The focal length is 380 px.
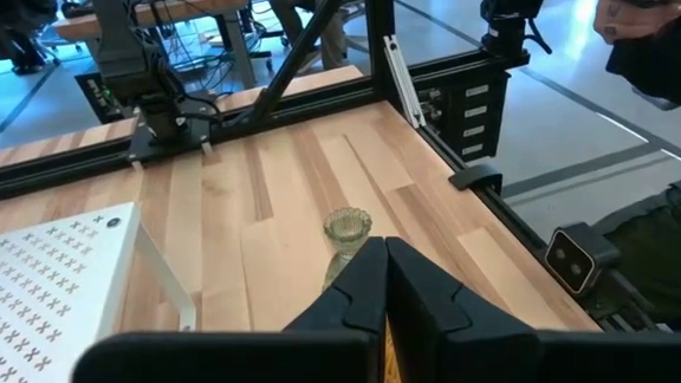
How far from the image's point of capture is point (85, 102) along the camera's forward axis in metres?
3.251

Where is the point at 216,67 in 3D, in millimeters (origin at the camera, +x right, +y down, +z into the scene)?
(-898, -900, 2805)

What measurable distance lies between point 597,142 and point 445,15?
225.7 cm

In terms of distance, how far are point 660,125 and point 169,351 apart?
2.472 meters

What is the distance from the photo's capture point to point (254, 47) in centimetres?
316.1

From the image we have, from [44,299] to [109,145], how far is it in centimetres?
49.2

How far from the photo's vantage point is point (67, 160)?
64.9 centimetres

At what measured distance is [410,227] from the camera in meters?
0.425

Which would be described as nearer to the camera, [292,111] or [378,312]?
[378,312]

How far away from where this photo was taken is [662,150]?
1.705 m

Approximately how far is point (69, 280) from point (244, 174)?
0.330 m

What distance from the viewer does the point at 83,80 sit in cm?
230.5

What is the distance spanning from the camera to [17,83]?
3.922 meters

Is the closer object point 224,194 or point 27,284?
point 27,284

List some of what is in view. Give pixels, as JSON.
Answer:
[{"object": "person", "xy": [668, 33]}]

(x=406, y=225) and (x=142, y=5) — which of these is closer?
(x=406, y=225)

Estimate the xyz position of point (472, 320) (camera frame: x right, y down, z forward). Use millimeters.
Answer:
(21, 21, 60)

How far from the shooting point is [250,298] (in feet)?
1.259
